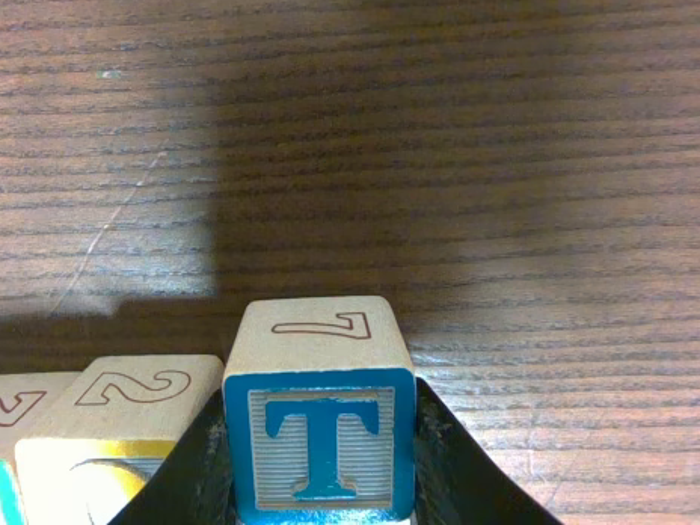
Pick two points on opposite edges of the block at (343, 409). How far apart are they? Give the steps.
Real size: about 3.0 cm
Endpoints: (225, 411), (415, 408)
Size in pixels = sqrt((415 - 225)^2 + (411 - 408)^2) = 190 px
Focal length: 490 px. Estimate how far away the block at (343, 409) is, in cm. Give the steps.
Distance = focal length * real size / size in pixels = 490 * 3.0 / 190 = 7.7 cm
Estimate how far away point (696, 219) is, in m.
0.098
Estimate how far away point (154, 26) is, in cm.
9.2
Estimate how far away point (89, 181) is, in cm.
10.0
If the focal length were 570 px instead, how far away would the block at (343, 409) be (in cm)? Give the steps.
Distance = focal length * real size / size in pixels = 570 * 3.0 / 190 = 9.0 cm
